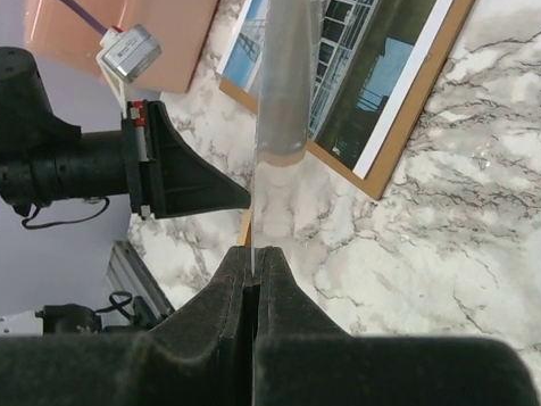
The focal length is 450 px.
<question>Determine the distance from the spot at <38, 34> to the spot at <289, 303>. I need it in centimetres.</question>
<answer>56.1</answer>
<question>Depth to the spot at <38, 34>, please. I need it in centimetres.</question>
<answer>52.7</answer>
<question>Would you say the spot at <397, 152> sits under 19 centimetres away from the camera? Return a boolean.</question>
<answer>False</answer>
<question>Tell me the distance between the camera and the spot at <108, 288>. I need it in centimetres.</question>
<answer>84.4</answer>
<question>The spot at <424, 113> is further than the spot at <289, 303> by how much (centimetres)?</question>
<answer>19.8</answer>
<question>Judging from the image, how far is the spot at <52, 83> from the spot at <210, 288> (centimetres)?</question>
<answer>74.2</answer>
